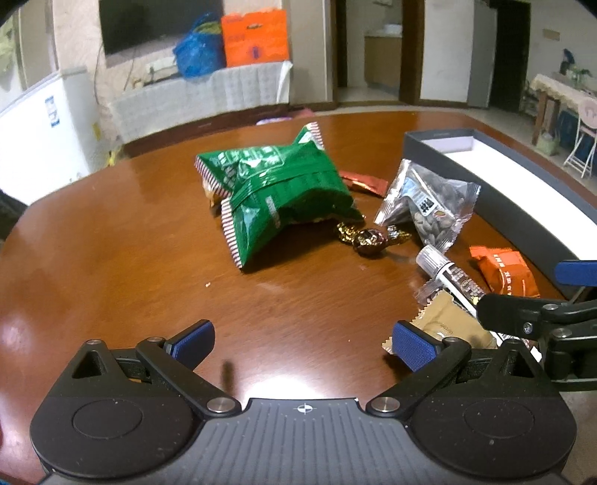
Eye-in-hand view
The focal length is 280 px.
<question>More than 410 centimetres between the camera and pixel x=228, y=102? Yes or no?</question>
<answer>No.</answer>
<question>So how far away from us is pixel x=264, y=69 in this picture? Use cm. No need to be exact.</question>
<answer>158 centimetres.</answer>
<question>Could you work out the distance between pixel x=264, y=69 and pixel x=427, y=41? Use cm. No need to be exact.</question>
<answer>193 centimetres.</answer>
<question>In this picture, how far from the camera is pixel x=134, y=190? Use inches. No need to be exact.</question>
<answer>15 inches.</answer>
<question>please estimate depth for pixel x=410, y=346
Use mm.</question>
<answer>114 millimetres.</answer>
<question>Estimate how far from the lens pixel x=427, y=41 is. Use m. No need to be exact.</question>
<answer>2.08 metres.</answer>
